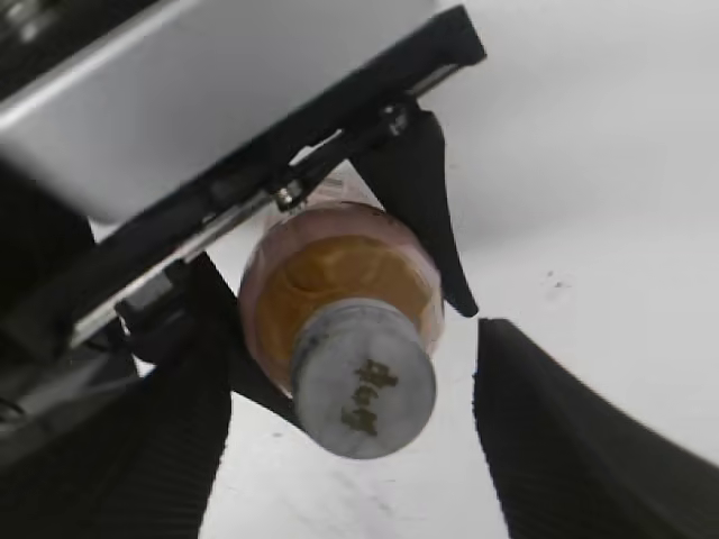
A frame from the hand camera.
Input: how far is the grey-white cap at (362, 393) away from the gripper tips
Output: Around 1.4 cm.
